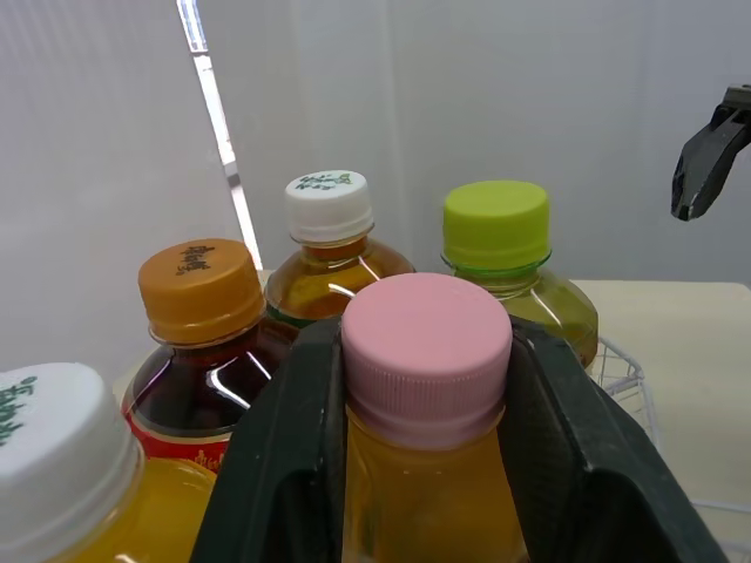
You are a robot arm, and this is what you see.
Prompt: If a robot misplaced the small yellow bottle at (85, 499) onto the white cap at (330, 210)'s location, which direction in the image fixes it, left or right?
Response: left

Prompt: Does reaching the white cap at (330, 210) with the camera take a longer move than reaching the small yellow bottle at (85, 499)?
Response: yes

Prompt: If the small yellow bottle at (85, 499) were slid sideways to the nearer side edge of the photo, which edge would it reach, right or left?
Response: left

